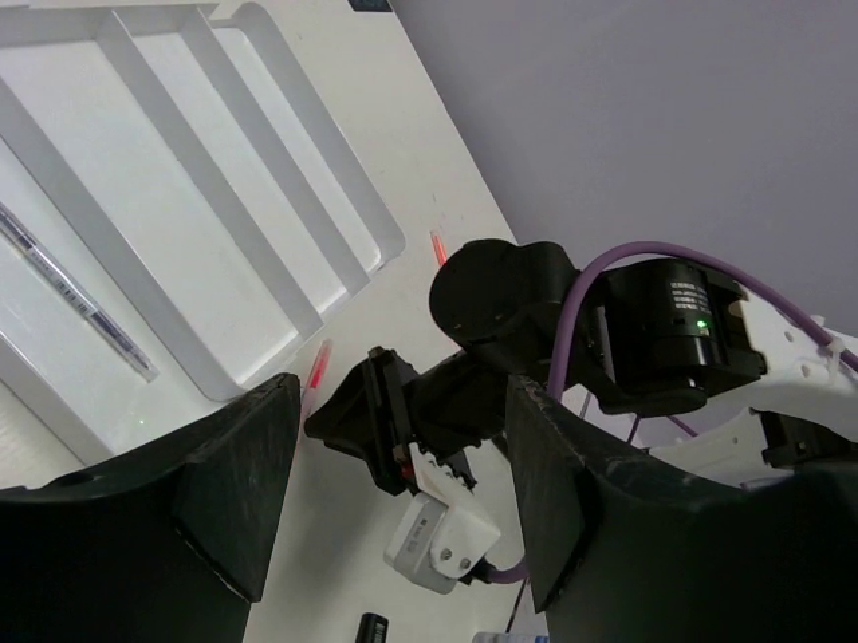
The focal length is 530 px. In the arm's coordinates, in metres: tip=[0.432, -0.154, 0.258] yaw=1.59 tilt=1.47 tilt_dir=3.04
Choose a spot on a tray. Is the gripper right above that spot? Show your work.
Tray: at (268, 201)
Spot straight below the gripper: (85, 499)
Error right in the picture: about 0.068 m
Error up in the picture: about 0.262 m
Picture right, in the arm's axes = (cos(yaw), sin(yaw)) = (cos(1.59), sin(1.59)) = (-0.019, 1.000)
Picture up, in the arm's axes = (-sin(yaw), cos(yaw)) = (-1.000, -0.019)
Move = error right * picture right + error up * picture up = 0.068 * (-0.019, 1.000) + 0.262 * (-1.000, -0.019) = (-0.263, 0.063) m
Goal = tip + move = (0.432, -0.154) + (-0.263, 0.063) = (0.169, -0.091) m
Length of the move = sqrt((-0.263)^2 + 0.063^2) = 0.270 m
Lined up (within 0.02 m)? 0.270 >= 0.02, so no
